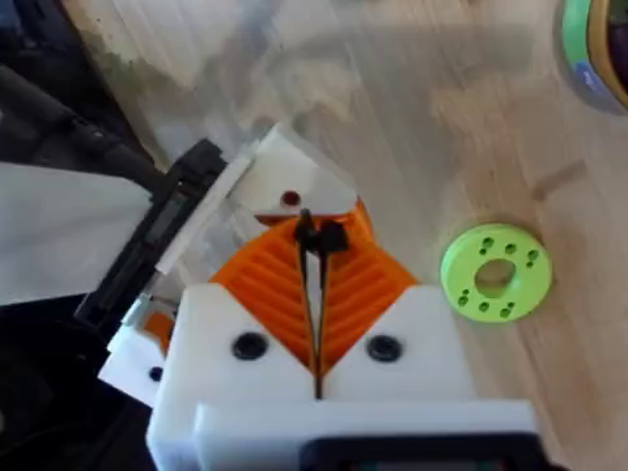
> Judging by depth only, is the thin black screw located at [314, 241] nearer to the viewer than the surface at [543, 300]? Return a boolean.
True
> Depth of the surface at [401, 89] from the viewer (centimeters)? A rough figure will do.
38 cm.
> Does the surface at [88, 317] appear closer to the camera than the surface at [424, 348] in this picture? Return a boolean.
False
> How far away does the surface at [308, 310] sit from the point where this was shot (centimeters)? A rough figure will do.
16 cm.
